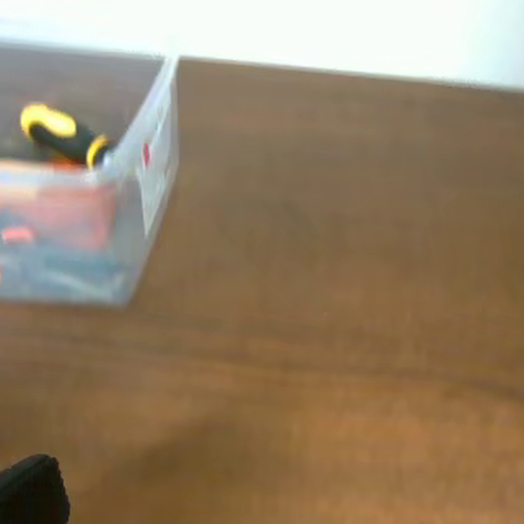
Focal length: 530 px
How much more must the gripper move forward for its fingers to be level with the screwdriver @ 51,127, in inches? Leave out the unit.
12.6
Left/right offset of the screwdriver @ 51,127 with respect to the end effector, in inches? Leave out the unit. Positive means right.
-7.7
